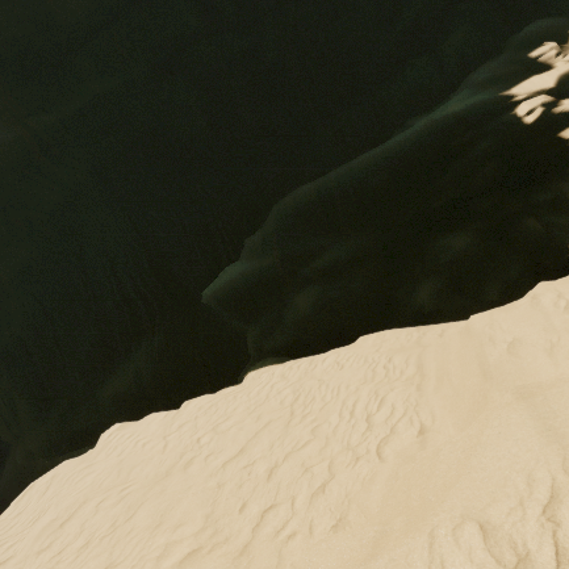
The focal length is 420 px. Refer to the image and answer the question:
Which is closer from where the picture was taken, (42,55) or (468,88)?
(468,88)

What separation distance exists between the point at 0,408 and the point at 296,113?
27399mm

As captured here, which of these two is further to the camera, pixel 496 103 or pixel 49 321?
pixel 49 321

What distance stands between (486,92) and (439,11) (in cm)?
783

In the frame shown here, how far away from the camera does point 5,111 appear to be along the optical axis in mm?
20086

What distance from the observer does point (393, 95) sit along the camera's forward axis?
64.5 feet

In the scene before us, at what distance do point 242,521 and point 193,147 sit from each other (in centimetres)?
1960

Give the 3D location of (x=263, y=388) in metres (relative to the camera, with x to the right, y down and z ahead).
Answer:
(-0.62, 2.84, 11.33)

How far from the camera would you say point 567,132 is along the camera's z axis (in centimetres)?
1379

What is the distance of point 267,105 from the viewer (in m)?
21.1

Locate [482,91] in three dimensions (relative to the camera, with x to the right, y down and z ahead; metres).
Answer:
(7.16, -7.03, 16.20)

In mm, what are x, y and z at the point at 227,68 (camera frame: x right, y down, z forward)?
(-2813, -10341, 20356)

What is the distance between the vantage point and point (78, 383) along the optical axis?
81.2ft

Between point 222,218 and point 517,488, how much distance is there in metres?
20.6

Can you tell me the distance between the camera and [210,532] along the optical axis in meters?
6.51

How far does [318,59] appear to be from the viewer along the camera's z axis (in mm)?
20224

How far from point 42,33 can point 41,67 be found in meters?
1.88

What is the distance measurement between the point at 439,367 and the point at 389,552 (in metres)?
6.14

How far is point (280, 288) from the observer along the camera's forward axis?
17.6m

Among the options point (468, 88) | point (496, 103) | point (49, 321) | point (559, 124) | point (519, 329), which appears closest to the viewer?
point (519, 329)

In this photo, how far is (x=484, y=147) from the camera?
48.6ft

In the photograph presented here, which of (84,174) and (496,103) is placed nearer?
(496,103)

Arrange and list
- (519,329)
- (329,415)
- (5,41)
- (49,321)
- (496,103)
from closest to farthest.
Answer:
(519,329) < (329,415) < (496,103) < (5,41) < (49,321)
